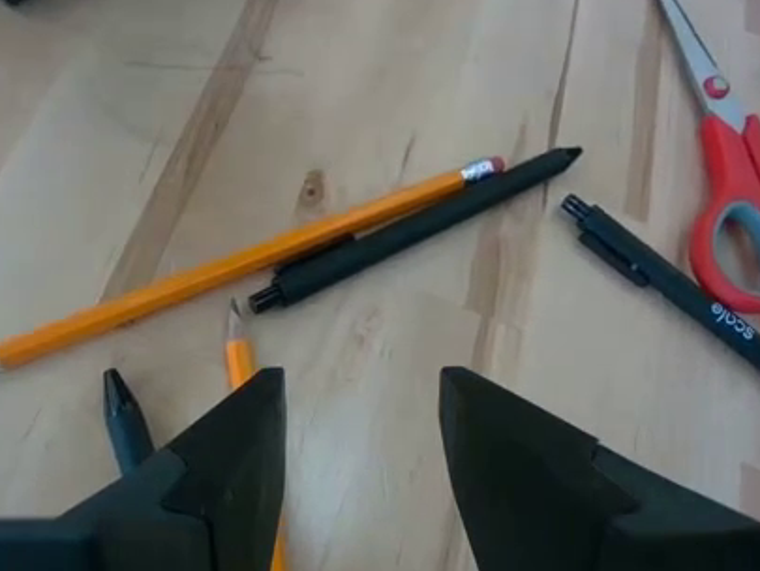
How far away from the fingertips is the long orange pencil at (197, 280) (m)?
About 0.084 meters.
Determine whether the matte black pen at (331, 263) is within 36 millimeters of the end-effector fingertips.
No.
